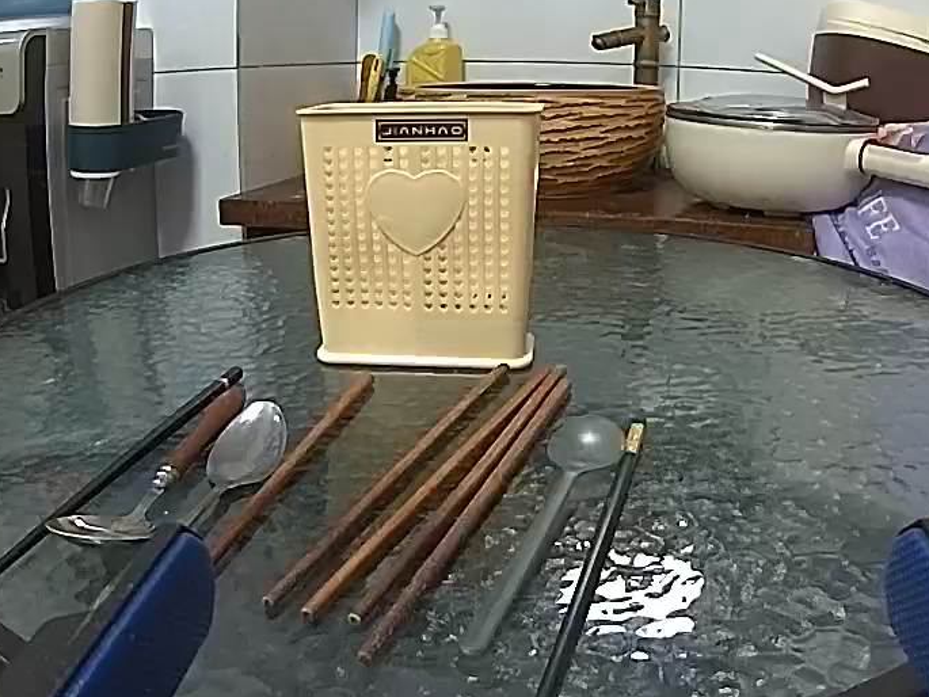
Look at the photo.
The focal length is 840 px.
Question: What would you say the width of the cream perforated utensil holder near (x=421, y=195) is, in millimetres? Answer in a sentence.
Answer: The cream perforated utensil holder near (x=421, y=195) has a width of 133mm.

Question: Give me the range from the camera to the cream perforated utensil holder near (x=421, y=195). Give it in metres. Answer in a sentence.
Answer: From the lens, the cream perforated utensil holder near (x=421, y=195) is about 0.475m away.

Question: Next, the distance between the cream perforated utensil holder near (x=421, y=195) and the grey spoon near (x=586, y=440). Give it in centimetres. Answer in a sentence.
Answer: The estimated distance from the grey spoon near (x=586, y=440) to the cream perforated utensil holder near (x=421, y=195) is 17.4cm.

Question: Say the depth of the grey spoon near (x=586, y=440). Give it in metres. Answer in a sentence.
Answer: The grey spoon near (x=586, y=440) appears at a camera distance of 0.393m.

